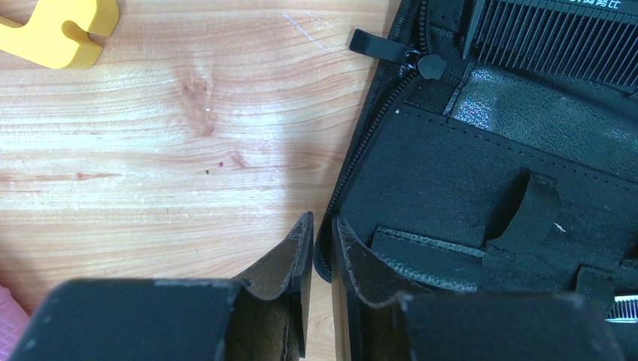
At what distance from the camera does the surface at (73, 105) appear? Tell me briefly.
The estimated depth of the surface at (73, 105) from the camera is 14.4cm.
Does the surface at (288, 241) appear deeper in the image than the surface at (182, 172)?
no
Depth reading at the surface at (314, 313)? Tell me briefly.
In this image, the depth of the surface at (314, 313) is roughly 17.1cm.
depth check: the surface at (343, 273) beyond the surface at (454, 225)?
no
